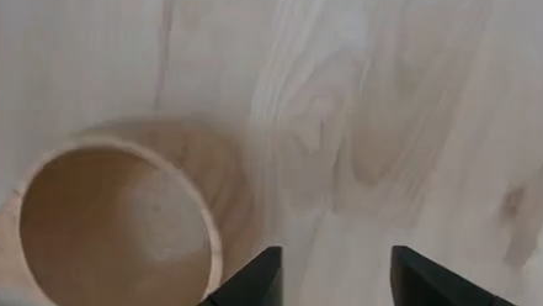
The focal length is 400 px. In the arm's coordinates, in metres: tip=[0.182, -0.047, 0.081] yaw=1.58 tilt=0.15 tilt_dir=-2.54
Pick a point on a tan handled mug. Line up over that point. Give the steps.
Tan handled mug: pixel (111, 238)
Spot straight below the gripper: (339, 195)
Gap right in the picture: about -0.112 m
Gap up in the picture: about -0.020 m
Picture right, in the arm's axes = (cos(yaw), sin(yaw)) = (cos(1.58), sin(1.58)) = (-0.009, 1.000)
Picture up, in the arm's axes = (-sin(yaw), cos(yaw)) = (-1.000, -0.009)
Move = gap right * picture right + gap up * picture up = -0.112 * (-0.009, 1.000) + (-0.020) * (-1.000, -0.009) = (0.021, -0.112) m
Target = tip + move = (0.182, -0.047) + (0.021, -0.112) = (0.203, -0.159) m
Distance to move = sqrt(0.021^2 + (-0.112)^2) = 0.114 m
Lined up before moving (within 0.02 m)? 0.114 >= 0.02, so no
